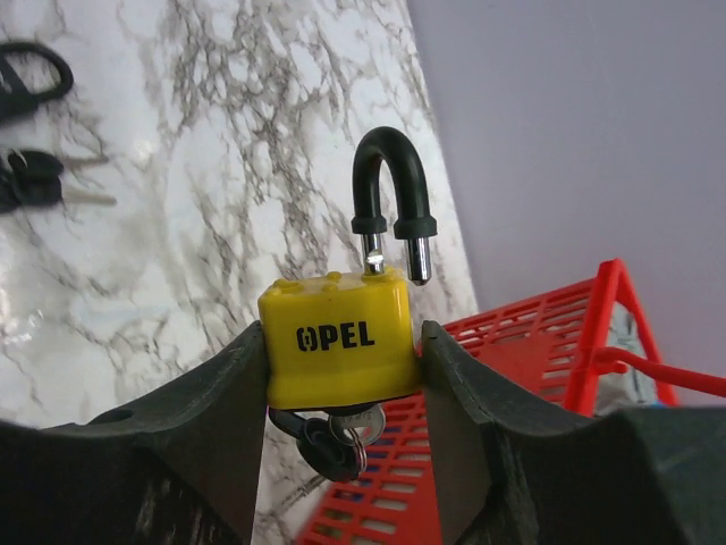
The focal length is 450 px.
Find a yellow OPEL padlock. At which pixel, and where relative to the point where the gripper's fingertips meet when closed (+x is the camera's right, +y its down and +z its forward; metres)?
[337, 338], offset (-0.002, -0.001, -0.022)

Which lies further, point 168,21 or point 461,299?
point 461,299

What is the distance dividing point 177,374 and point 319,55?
396 mm

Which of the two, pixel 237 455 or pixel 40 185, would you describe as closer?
pixel 237 455

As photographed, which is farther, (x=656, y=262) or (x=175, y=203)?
(x=656, y=262)

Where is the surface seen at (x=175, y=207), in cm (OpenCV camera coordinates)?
(-15.6, -5.5, 36.2)

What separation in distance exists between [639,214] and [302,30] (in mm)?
452

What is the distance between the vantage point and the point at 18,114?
0.280m

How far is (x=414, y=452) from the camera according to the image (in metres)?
0.375

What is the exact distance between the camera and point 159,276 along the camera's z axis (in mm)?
342

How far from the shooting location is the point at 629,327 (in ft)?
1.379

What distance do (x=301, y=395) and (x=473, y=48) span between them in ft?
2.147

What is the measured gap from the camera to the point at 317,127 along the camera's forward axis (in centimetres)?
49.9

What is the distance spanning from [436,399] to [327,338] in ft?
0.113

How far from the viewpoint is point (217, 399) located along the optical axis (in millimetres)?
92

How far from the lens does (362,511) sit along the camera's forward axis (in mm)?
351

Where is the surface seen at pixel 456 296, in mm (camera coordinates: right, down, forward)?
(129, 31, 635)

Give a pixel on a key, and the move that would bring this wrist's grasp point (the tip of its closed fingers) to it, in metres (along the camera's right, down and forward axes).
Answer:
[361, 424], offset (0.005, 0.029, -0.003)

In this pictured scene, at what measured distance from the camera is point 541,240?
1.995 ft
